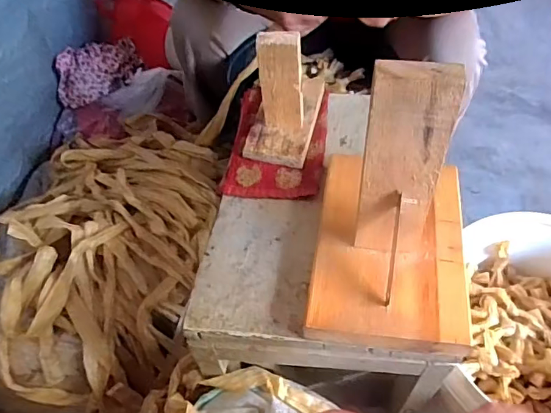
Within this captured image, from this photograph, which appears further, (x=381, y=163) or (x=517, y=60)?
(x=517, y=60)

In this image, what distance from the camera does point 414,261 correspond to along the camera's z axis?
423 mm

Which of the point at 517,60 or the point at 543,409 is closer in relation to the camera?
the point at 543,409

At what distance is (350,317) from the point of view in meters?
0.39

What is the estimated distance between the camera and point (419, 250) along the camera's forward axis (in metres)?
0.43

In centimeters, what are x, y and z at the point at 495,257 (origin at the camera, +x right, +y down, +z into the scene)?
(32.1, 7.4, 65.3)

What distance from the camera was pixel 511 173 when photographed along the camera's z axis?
110.5 cm

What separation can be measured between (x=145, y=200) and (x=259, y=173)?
22.0 cm

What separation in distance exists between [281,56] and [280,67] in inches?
0.58

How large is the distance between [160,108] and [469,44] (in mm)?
652

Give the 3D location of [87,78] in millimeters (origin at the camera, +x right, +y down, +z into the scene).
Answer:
(-416, -285, 1053)

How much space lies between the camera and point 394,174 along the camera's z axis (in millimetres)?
351

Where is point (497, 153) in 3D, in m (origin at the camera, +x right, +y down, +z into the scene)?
(0.564, -0.136, 1.140)

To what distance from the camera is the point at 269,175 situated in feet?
1.75

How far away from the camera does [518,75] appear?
135.9cm

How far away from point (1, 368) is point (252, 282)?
399 millimetres

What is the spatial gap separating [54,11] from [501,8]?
1.37 m

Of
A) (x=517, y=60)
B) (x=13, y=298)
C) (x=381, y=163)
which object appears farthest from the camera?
(x=517, y=60)

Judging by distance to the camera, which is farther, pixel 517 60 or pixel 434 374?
pixel 517 60

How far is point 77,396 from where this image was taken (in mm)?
654

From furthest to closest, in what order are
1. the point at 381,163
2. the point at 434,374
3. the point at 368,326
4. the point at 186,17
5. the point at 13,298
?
1. the point at 186,17
2. the point at 13,298
3. the point at 434,374
4. the point at 368,326
5. the point at 381,163

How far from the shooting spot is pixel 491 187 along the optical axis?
3.571 ft

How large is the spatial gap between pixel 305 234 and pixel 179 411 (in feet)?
0.75
